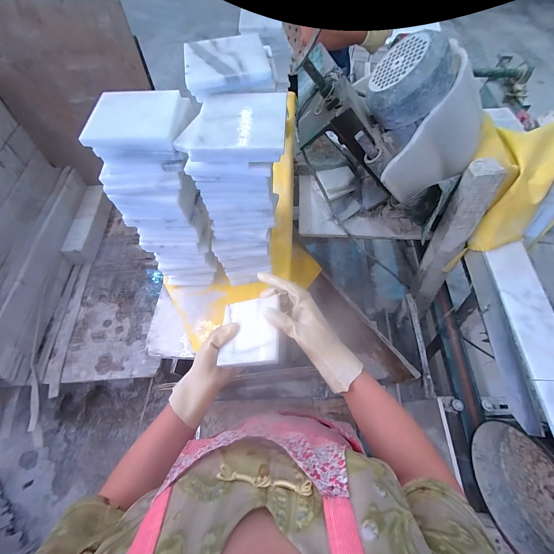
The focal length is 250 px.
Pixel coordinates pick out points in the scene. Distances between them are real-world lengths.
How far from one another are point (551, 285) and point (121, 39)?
255.7 cm

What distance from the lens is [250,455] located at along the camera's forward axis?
240 millimetres

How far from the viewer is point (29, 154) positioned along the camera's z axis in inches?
47.58

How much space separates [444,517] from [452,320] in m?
0.829

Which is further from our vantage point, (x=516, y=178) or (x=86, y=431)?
(x=86, y=431)

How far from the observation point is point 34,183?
1203 millimetres

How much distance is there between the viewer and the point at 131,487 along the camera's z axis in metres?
0.303

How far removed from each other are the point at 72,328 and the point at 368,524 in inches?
53.89

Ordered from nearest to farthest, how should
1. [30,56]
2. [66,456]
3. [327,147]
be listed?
[327,147]
[30,56]
[66,456]

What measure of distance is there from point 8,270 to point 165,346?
3.261 ft

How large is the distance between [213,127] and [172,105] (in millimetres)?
97

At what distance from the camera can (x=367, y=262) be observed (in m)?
1.283

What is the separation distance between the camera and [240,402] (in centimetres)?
117.5

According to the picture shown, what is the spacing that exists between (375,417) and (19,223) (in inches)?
62.56

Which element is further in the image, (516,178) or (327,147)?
(327,147)

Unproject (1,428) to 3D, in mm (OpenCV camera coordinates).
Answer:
(-1084, 594, 981)

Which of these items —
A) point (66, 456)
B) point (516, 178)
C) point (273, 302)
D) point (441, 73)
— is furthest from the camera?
point (66, 456)

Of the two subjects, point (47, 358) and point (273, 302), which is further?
point (47, 358)

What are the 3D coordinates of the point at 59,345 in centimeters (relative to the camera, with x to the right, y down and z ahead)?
(-94.3, 29.7, 108.0)

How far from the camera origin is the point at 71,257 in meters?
1.231

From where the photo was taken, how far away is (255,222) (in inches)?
16.25

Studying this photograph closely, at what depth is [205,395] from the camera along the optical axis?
38.0cm

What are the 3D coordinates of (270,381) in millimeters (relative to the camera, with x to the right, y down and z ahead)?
(-32, 532, 1271)
